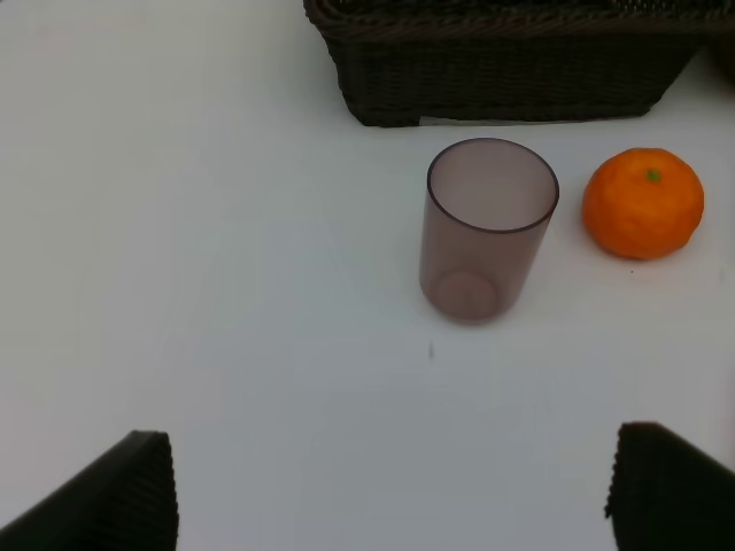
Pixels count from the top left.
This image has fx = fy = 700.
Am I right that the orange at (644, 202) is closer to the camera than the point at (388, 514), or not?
no

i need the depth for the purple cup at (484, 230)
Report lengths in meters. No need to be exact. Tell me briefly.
Measured from the camera, the purple cup at (484, 230) is 0.35 m away.

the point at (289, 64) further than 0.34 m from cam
yes

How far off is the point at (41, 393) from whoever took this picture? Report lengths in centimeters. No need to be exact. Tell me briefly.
In camera coordinates, the point at (41, 393) has a depth of 41 cm.

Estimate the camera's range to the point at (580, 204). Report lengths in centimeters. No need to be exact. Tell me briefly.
The z-distance from the camera to the point at (580, 204) is 48 cm.

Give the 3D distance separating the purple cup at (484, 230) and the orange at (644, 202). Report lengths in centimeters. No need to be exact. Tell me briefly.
The distance of the purple cup at (484, 230) from the orange at (644, 202) is about 14 cm.

